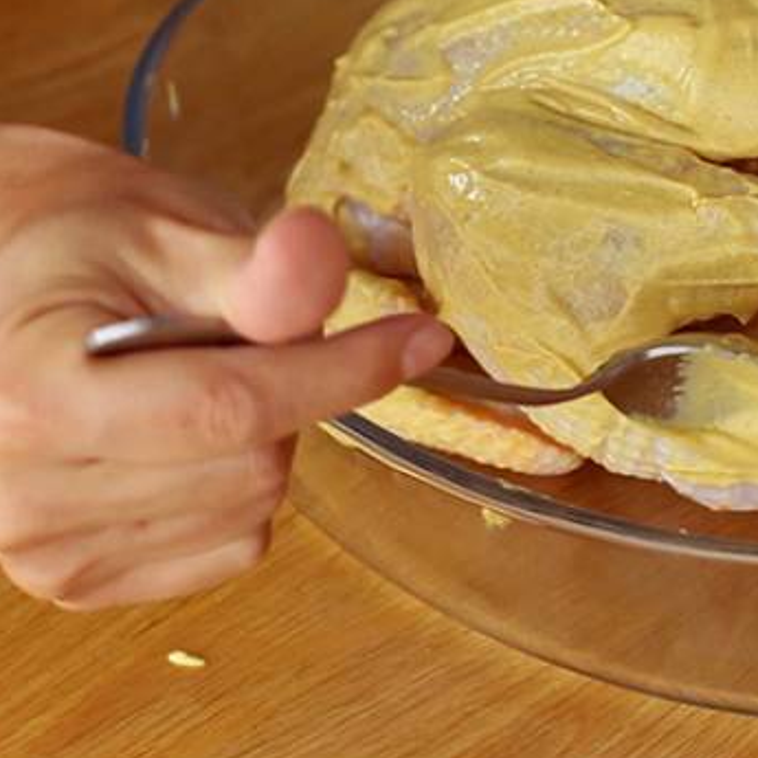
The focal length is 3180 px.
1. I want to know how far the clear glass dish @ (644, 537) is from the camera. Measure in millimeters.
826 mm.
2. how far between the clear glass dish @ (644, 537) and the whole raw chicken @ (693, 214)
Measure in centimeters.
11.0 cm.
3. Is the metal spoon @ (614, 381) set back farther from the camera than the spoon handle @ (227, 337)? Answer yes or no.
Yes.
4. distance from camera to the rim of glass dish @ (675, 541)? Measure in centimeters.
82.4 cm.
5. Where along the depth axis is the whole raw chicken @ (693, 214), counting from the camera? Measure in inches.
35.2 in.
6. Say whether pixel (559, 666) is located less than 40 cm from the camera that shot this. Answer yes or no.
No.
